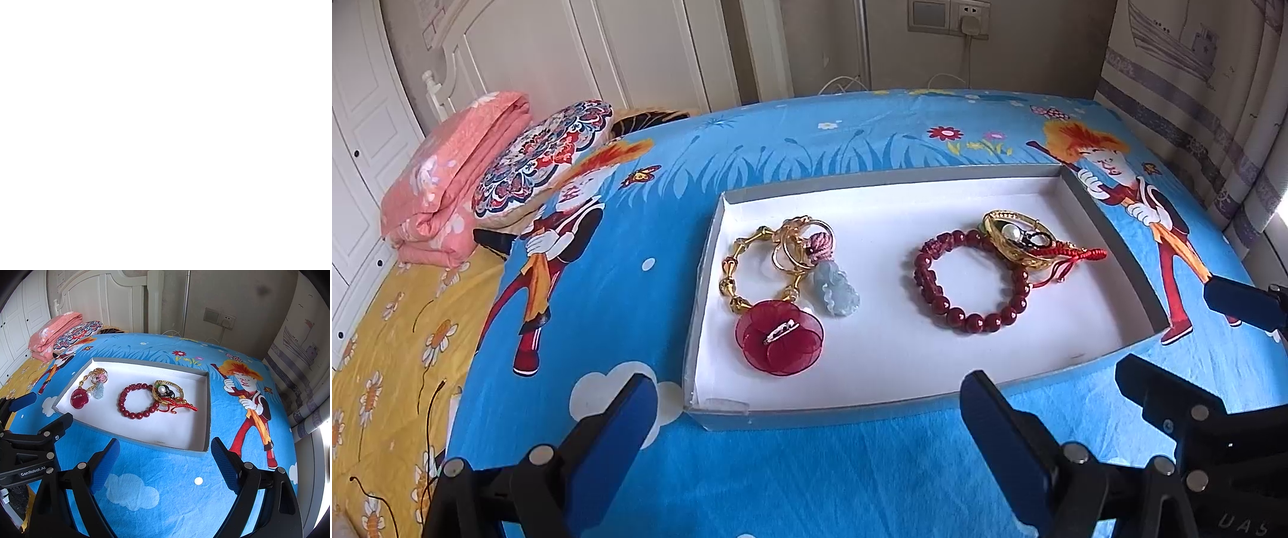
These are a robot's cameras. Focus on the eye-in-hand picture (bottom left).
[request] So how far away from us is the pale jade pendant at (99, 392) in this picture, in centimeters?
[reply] 22.5 centimeters from the camera.
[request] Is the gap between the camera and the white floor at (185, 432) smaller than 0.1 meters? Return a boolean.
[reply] False
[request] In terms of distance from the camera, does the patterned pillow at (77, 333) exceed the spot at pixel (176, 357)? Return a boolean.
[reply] True
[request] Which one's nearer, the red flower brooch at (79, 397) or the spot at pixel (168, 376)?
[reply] The red flower brooch at (79, 397) is nearer the lens.
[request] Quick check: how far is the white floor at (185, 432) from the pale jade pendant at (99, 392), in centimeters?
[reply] The distance is about 17.9 centimeters.
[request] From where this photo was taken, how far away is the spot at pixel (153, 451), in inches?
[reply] Depth: 7.1 inches.
